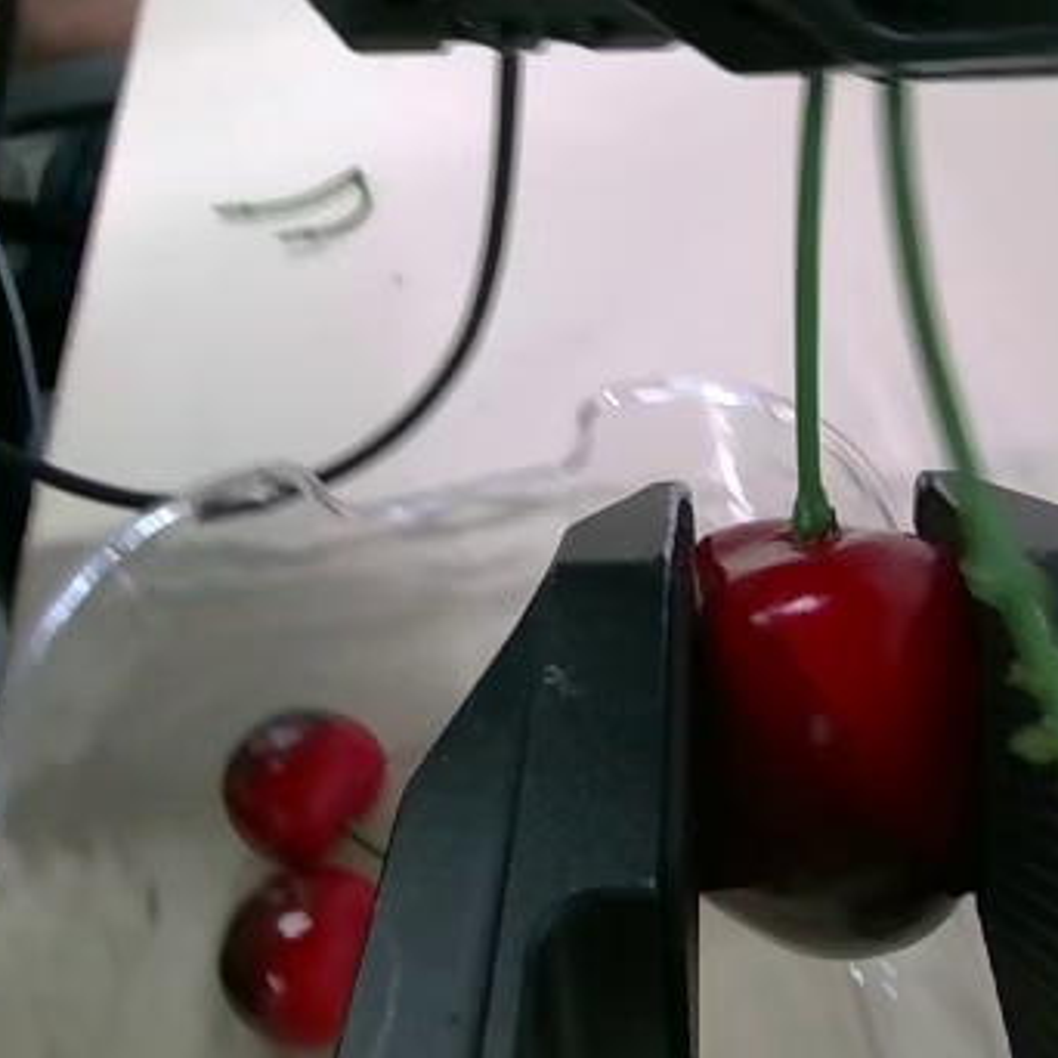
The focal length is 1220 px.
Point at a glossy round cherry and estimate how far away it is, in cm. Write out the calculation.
Pixel: (839, 688)
Opposite edges: (836, 533), (836, 954)
Size in the image = 954 - 533 = 421 px
True size ≈ 2.8 cm
Depth = focal length · true size / size in the image = 1220 · 2.8 / 421 = 8.1 cm
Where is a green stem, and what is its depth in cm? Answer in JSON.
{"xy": [812, 524], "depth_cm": 8.7}
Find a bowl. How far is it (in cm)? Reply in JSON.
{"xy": [75, 982], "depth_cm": 24.5}
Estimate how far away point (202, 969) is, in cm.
24.4
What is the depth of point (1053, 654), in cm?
6.7
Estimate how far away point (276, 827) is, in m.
0.239
